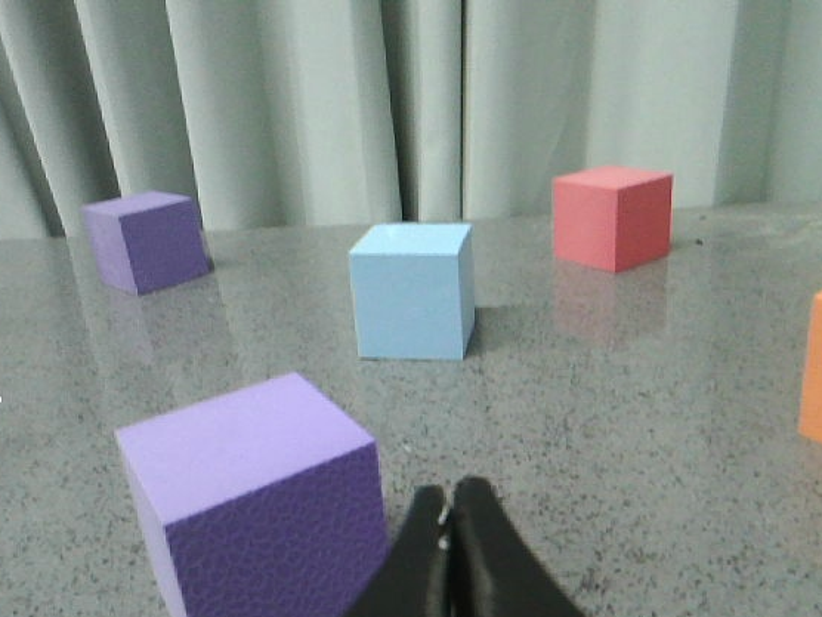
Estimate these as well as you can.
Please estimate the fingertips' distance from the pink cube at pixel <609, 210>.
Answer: 41.9 cm
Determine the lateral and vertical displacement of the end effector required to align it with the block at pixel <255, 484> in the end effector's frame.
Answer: 5.5 cm left, 3.4 cm down
